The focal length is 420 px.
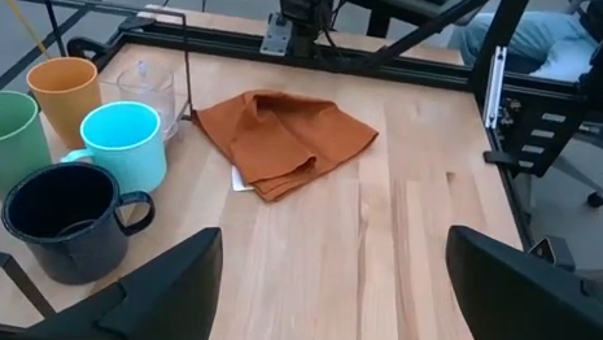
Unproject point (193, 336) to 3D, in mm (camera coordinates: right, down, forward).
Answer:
(-22, 34, 85)

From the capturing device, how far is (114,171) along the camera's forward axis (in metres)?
0.466

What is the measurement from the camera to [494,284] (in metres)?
0.085

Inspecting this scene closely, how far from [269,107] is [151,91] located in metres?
0.192

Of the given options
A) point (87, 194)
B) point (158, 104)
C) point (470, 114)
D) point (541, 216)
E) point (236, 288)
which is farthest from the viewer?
point (541, 216)

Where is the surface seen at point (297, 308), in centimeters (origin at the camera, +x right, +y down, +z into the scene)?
(-0.5, 16.0, 48.6)

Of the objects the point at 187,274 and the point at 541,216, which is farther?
the point at 541,216

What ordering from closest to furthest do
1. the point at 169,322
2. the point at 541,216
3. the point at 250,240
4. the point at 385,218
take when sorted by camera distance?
1. the point at 169,322
2. the point at 250,240
3. the point at 385,218
4. the point at 541,216

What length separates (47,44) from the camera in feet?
7.955

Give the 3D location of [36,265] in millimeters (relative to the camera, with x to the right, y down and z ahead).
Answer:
(-282, 101, 440)

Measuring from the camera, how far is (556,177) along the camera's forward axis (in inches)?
79.03

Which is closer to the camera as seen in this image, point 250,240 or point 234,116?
point 250,240

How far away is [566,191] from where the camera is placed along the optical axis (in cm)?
194.7

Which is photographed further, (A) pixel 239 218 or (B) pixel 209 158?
(B) pixel 209 158

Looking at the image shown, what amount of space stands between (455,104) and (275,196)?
1.460 ft

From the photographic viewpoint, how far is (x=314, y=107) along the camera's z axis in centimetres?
73.8

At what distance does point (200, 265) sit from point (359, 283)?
0.458m

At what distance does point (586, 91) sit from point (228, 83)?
720 mm

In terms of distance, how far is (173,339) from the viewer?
7.4 centimetres

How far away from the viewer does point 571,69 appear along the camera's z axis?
5.023 feet

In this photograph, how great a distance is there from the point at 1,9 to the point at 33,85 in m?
2.831

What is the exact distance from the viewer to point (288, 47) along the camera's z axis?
0.875 m

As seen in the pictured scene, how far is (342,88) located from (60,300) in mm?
599
